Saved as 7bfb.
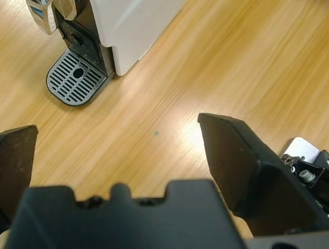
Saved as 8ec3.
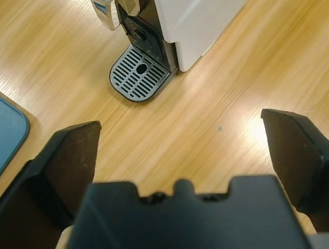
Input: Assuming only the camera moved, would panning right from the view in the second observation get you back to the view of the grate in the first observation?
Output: yes
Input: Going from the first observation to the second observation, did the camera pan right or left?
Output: left
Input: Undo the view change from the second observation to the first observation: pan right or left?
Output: left
